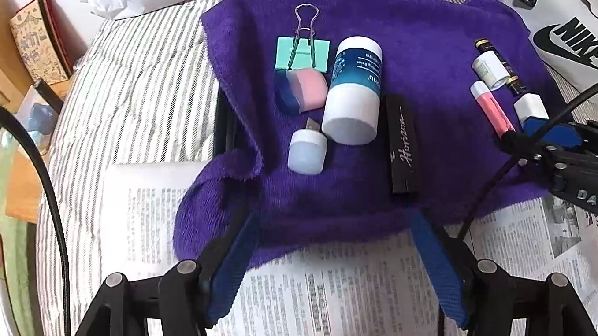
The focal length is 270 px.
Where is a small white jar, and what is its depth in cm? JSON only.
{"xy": [306, 151], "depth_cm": 16.1}
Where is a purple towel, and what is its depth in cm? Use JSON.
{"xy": [429, 47], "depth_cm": 25.3}
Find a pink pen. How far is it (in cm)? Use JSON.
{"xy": [491, 109], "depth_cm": 21.7}
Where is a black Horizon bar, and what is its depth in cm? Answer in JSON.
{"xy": [401, 144], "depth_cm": 18.4}
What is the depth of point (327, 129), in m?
0.17
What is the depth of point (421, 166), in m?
0.19
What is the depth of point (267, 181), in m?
0.17
